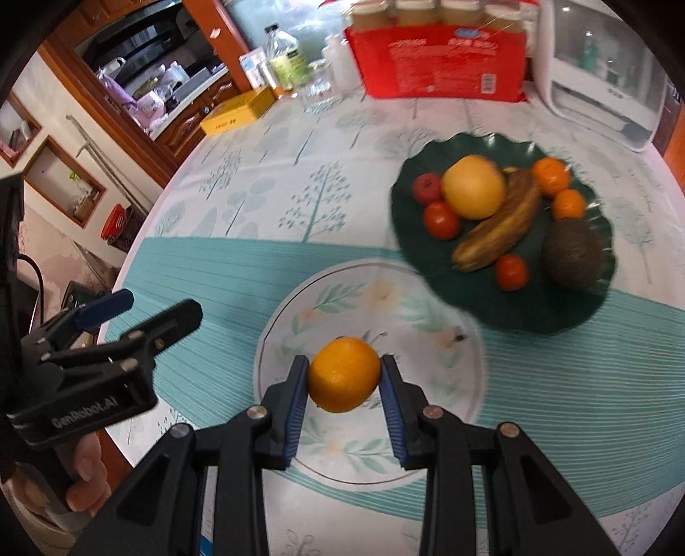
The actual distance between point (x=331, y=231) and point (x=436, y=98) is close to 13 inches.
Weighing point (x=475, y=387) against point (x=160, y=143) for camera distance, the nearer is point (x=475, y=387).
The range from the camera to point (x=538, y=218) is 8 inches.
